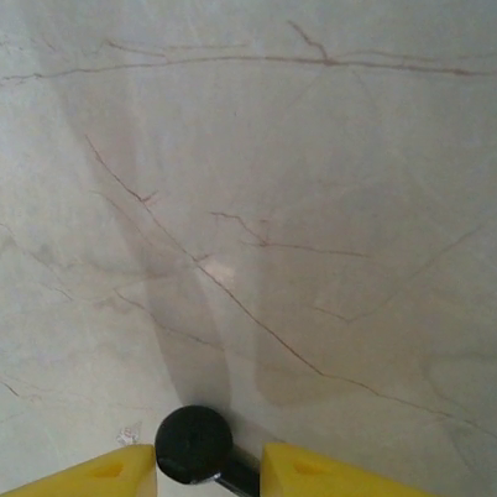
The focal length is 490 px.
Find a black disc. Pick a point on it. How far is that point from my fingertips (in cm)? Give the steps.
Where the fingertips would meet: pixel (207, 469), depth ≈ 9.3 cm
Black disc: pixel (193, 438), depth ≈ 9.6 cm
Forward = object depth - fingertip depth = 9.6 - 9.3 = 0.3 cm
Right of the fingertips ≈ -0.3 cm
Down from the fingertips ≈ -0.5 cm
Straight-line distance = sqrt(forward^2 + right^2 + down^2) = sqrt(0.3^2 + (-0.3)^2 + (-0.5)^2) = 0.7 cm
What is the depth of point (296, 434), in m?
0.095
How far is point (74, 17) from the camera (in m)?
0.082
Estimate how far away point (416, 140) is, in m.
0.066
